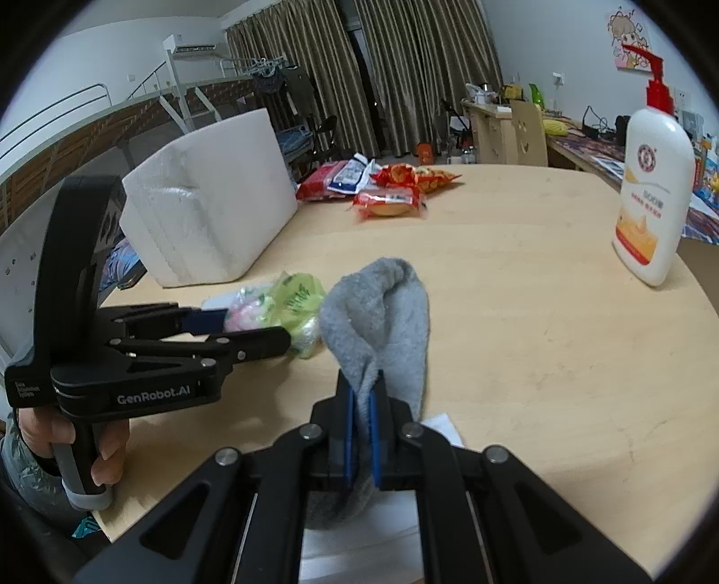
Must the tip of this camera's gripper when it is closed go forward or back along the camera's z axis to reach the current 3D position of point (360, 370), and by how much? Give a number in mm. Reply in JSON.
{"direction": "back", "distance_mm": 27}

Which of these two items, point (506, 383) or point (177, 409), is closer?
point (177, 409)

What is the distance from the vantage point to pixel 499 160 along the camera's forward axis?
4.346ft

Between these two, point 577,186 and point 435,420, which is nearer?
point 435,420

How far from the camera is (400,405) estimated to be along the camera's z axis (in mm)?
93

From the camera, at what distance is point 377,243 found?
0.839 ft

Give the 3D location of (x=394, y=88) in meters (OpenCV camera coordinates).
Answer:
(0.417, -2.583, 2.506)

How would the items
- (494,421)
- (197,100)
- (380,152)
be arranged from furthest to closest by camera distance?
(380,152), (197,100), (494,421)

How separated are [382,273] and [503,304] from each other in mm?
86

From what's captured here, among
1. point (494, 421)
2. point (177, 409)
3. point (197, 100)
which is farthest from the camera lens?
point (197, 100)

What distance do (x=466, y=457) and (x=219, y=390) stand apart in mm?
102

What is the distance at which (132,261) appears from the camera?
1.046 meters

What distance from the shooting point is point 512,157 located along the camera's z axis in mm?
1161

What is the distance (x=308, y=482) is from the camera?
2.50 inches

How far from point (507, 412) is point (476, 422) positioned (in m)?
0.017

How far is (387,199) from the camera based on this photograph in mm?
275

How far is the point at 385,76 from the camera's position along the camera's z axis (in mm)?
2414

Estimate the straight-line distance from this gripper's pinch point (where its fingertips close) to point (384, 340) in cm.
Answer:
2.4

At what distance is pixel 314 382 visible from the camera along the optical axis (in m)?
0.158

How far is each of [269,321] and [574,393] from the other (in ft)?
0.593

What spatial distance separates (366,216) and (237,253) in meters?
0.151

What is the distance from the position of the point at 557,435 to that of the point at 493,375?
0.050m

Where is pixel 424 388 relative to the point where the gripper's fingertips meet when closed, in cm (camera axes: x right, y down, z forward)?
(3.3, 0.7, 1.0)

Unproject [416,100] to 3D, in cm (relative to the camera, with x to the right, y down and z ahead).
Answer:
(67.0, -242.9, 255.0)

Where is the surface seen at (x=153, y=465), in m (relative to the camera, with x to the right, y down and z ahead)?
(-0.143, 0.110, 0.126)

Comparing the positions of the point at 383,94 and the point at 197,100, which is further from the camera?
the point at 383,94

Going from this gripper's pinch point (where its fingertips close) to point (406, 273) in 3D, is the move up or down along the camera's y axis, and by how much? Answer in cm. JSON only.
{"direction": "up", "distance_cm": 5.7}
